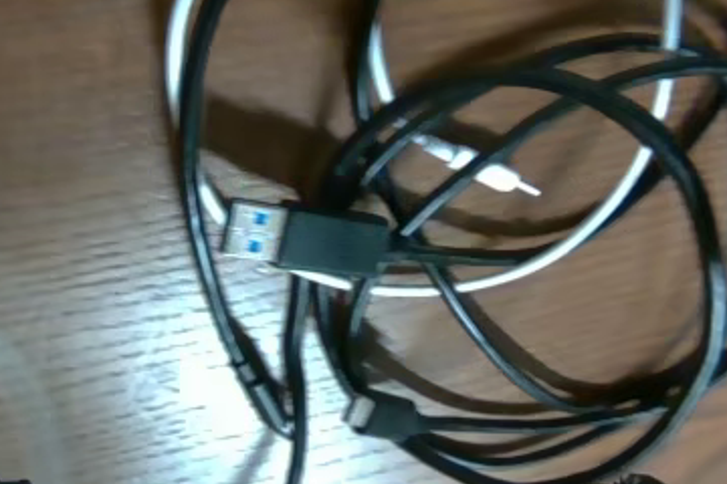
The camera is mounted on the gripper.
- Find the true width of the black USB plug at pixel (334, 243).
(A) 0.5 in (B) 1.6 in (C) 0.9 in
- (A) 0.5 in
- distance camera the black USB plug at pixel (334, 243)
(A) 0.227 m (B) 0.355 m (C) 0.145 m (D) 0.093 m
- (C) 0.145 m
